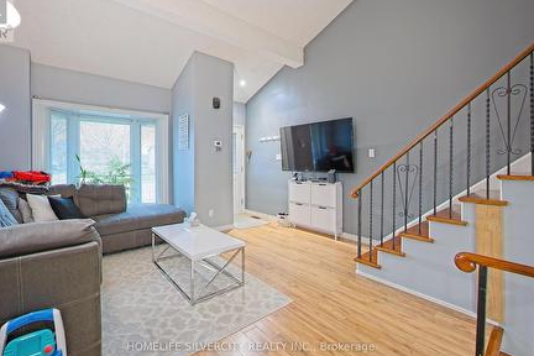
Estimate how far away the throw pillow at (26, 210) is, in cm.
261.7
